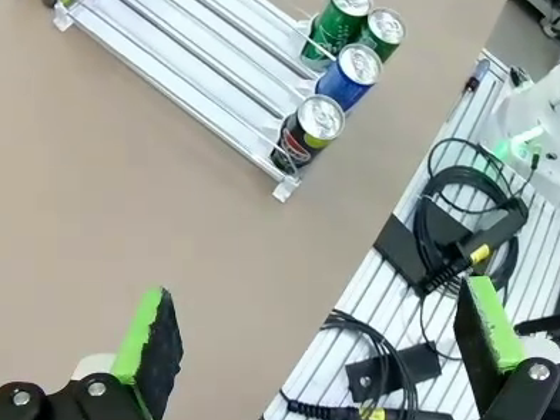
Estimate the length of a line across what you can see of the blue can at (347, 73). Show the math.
Real size ~ 4.8 cm
Edges: (333, 63), (368, 89)
Size in the image = sqrt((368 - 333)**2 + (89 - 63)**2) = 44 px
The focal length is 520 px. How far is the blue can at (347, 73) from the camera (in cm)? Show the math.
Distance from the camera = focal length * real size / size in the image = 520 * 4.8 / 44 = 56.7 cm
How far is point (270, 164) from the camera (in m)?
0.627
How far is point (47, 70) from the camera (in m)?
0.595
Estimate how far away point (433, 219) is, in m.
0.825
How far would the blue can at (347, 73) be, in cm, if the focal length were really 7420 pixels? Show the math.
Distance from the camera = focal length * real size / size in the image = 7420 * 4.8 / 44 = 809.5 cm
